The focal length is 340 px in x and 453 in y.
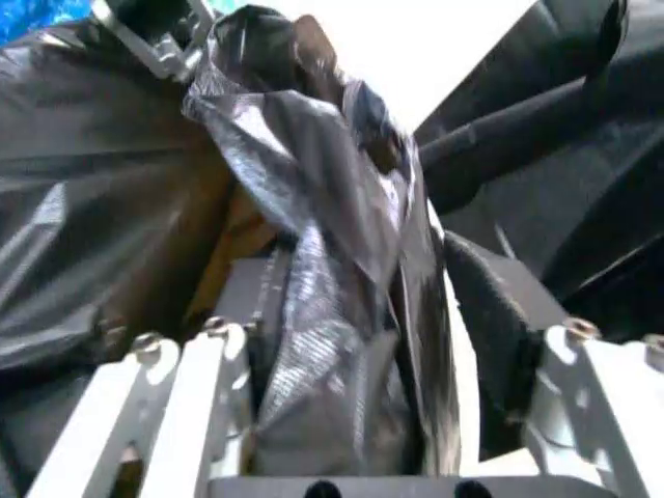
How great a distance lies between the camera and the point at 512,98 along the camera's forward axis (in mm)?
336

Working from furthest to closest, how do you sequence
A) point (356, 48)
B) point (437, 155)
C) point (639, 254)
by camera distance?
1. point (356, 48)
2. point (437, 155)
3. point (639, 254)

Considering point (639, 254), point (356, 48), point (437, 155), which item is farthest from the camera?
point (356, 48)

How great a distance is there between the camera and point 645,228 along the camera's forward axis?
27.2cm

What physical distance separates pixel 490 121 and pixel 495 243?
9.3 cm

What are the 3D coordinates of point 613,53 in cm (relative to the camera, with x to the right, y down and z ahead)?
(23.3, -12.1, 27.2)

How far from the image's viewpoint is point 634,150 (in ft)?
0.902

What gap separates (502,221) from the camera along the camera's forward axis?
1.118ft

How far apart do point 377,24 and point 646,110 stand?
0.309 meters

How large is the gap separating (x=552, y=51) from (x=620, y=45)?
0.055 metres

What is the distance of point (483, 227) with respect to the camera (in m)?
0.353

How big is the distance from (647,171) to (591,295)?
0.085m

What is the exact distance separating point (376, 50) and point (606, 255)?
32.5 centimetres

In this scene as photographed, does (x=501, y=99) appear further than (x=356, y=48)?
No

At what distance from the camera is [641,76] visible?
262 millimetres

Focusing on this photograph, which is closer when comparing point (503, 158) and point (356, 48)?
point (503, 158)

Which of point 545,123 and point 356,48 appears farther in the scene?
point 356,48

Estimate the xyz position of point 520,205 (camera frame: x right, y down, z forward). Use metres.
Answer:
(0.190, -0.034, 0.331)

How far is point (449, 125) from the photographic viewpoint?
0.373 m

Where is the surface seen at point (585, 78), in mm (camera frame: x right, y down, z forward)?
(227, -115, 293)

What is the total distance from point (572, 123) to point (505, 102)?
6.2cm

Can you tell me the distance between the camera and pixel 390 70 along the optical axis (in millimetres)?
450

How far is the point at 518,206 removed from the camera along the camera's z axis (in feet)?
1.090
